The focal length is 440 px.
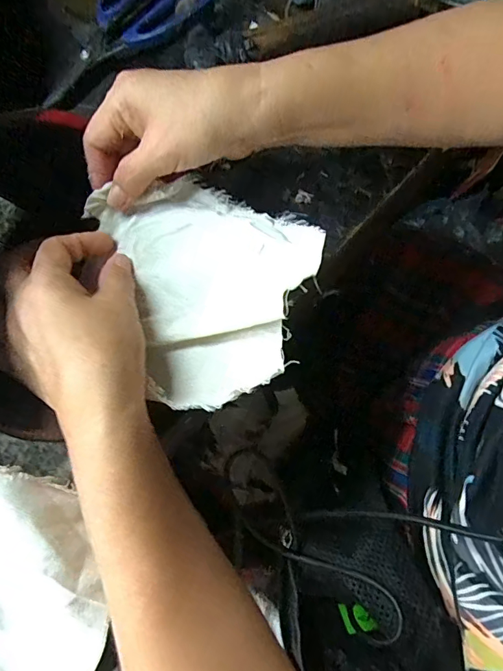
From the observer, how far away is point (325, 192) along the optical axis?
32.8 cm

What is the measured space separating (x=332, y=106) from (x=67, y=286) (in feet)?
0.599

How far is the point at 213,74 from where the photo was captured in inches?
9.81

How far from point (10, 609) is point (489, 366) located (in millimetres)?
341

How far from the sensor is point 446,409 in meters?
0.323

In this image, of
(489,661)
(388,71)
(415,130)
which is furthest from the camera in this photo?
(415,130)

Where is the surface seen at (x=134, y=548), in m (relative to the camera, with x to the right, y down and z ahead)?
(-0.051, 0.093, 0.193)

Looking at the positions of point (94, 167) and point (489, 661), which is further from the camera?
point (94, 167)

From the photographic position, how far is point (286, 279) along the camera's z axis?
0.865 ft

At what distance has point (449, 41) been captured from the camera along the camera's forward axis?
248 mm

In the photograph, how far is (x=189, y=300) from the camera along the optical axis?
0.914ft

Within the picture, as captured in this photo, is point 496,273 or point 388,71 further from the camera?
point 496,273

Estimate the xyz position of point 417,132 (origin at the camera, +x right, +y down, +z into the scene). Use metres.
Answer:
(0.106, -0.130, 0.283)

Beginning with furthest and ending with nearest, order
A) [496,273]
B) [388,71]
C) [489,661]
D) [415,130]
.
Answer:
[496,273] → [415,130] → [388,71] → [489,661]

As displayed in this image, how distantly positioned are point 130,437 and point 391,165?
0.875 ft

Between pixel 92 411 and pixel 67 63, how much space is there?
1.043ft

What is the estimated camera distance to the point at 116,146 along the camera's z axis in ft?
0.921

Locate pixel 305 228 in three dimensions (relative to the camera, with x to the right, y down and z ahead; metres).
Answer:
(0.034, -0.068, 0.281)

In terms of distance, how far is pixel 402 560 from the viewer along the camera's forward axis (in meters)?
0.315

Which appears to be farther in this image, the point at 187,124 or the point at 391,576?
the point at 391,576

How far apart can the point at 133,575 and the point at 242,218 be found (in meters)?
0.211

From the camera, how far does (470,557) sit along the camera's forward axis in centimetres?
23.1

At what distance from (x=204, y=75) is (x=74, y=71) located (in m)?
0.180
